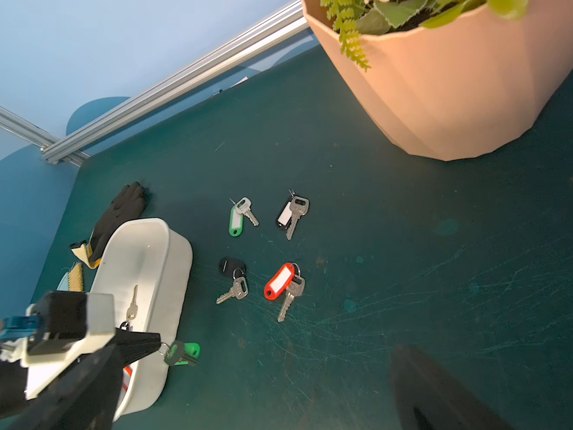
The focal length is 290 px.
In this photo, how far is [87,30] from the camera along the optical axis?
508 mm

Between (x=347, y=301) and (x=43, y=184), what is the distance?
34.19 inches

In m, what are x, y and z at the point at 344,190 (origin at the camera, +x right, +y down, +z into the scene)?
(0.068, -0.029, 0.370)

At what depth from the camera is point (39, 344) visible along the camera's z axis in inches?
6.97

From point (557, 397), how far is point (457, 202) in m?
0.152

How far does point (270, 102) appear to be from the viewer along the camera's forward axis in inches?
19.57

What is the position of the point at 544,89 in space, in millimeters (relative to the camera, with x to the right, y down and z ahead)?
(198, -91, 252)

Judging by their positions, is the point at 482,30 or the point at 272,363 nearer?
the point at 482,30

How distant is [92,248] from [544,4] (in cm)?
71.6

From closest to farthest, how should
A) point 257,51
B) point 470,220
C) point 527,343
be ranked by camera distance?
1. point 527,343
2. point 470,220
3. point 257,51

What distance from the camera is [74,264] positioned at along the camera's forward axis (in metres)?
0.619

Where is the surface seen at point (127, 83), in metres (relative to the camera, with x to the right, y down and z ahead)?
(-0.367, -0.282, 0.618)

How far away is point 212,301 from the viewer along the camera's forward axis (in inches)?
15.77

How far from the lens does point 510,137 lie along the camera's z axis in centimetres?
29.3

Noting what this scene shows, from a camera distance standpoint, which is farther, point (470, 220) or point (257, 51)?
point (257, 51)

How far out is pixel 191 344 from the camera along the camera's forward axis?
0.380 meters

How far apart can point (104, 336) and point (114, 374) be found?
13.5cm

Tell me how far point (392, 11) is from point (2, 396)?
37.5 centimetres

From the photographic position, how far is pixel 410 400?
102 millimetres

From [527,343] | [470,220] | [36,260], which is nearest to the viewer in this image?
[527,343]

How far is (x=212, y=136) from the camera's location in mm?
544

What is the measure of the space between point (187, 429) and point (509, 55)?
0.449 meters
